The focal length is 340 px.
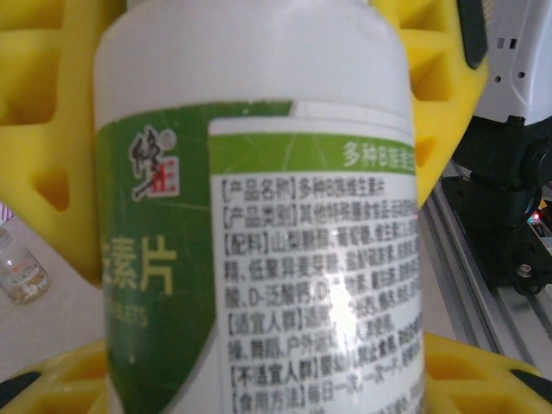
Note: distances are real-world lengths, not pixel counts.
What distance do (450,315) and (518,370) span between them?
30.4 centimetres

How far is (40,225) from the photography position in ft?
0.16

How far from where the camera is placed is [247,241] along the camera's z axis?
0.138ft

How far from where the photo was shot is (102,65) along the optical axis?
4.7 centimetres

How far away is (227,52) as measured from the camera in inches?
1.64

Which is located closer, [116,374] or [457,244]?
[116,374]

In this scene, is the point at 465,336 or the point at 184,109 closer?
the point at 184,109

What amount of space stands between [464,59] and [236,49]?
0.154 feet

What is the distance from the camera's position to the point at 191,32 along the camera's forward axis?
0.04m

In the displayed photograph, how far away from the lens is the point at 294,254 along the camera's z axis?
4.4 centimetres

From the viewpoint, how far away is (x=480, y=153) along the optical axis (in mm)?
340

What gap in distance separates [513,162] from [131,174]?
0.37 metres

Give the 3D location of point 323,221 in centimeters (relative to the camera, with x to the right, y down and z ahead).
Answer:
(0.7, 0.2, 4.4)

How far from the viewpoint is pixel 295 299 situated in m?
0.04

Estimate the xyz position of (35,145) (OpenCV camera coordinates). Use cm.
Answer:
(-3.3, -0.9, 4.8)

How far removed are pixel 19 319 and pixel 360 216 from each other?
50.8 centimetres

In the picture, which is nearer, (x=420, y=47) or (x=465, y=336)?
(x=420, y=47)

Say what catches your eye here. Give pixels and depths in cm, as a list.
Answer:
- tiny amber bottle (19, 274): 41.4 cm
